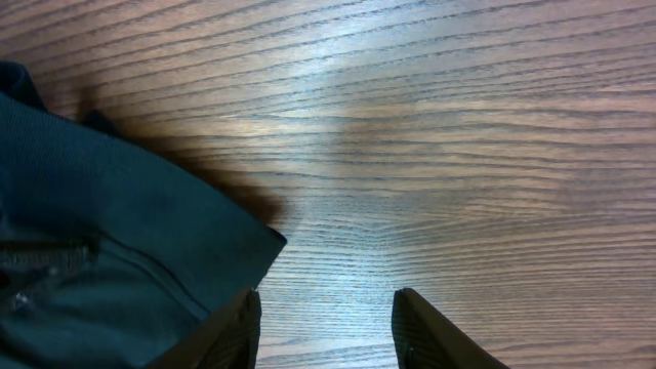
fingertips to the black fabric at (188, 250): 0.144 m
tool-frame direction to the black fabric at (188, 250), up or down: down
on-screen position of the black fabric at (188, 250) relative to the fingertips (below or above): above
